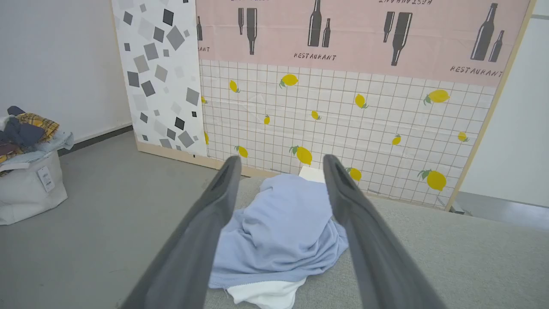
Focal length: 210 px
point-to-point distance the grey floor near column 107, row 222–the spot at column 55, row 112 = 890 millimeters.
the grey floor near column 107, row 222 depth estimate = 883 millimeters.
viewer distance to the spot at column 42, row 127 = 845 millimeters.
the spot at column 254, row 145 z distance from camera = 1123 millimeters.
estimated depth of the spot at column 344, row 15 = 778 millimeters.
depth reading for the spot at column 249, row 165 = 1184 millimeters.
